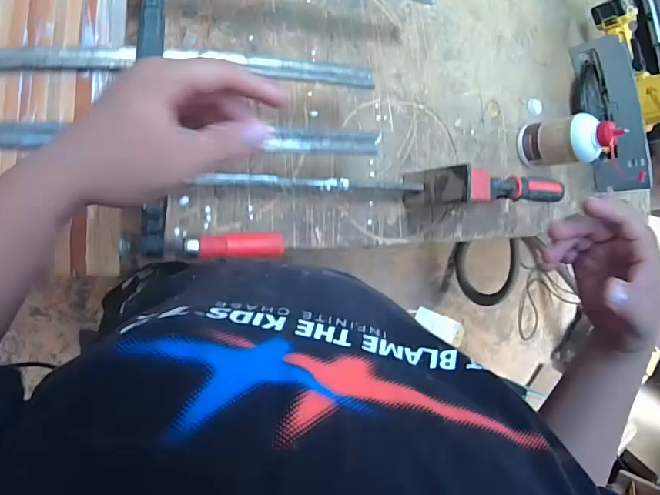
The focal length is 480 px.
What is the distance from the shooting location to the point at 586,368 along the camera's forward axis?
0.390m

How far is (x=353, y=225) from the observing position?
0.645 meters

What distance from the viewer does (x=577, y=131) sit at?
63.4 cm

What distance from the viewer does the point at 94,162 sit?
0.242 metres

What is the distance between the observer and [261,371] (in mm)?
244

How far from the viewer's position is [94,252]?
0.432m

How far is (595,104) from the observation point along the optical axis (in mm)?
787

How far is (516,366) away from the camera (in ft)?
6.555

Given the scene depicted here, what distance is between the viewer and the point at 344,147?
20.68 inches
